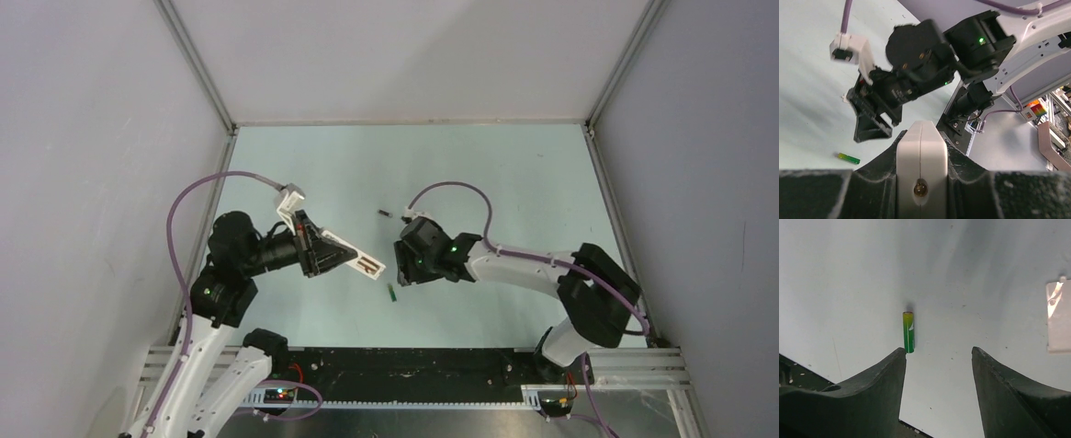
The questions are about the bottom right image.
Work out how far the gripper fingertips are from the small white battery cover @ (1064, 316).
Something like 10.6 cm.
